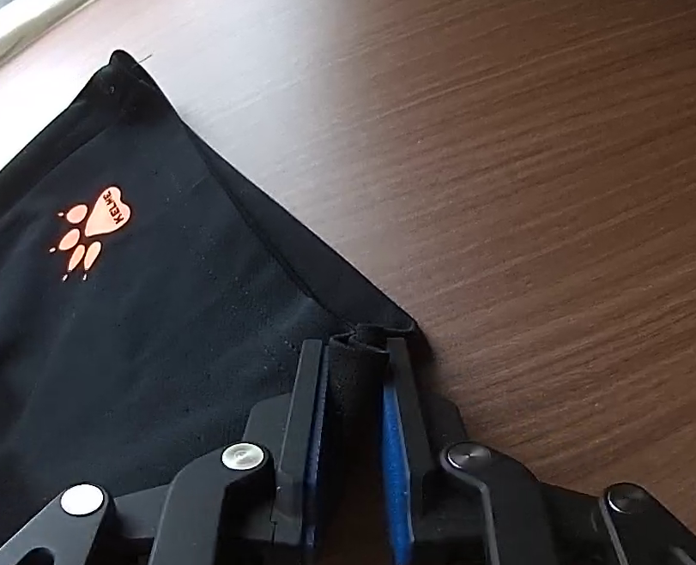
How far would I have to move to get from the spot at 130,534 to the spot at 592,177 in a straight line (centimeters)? ~14.5 centimetres
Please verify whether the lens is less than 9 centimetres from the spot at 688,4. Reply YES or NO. NO
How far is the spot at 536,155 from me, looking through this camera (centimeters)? ~15.2 centimetres
